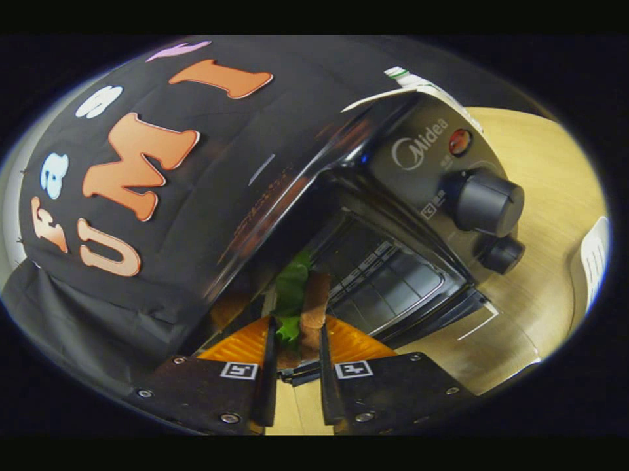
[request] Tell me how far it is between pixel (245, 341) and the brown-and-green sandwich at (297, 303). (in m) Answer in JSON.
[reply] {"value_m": 0.042}
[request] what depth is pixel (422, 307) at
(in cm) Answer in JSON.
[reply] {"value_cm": 16.1}
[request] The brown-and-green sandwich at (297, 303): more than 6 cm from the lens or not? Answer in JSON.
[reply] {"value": true}
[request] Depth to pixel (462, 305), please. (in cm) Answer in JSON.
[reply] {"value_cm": 14.2}
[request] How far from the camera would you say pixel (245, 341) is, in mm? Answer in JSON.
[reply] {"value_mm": 95}
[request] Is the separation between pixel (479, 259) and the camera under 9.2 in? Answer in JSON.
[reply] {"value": true}
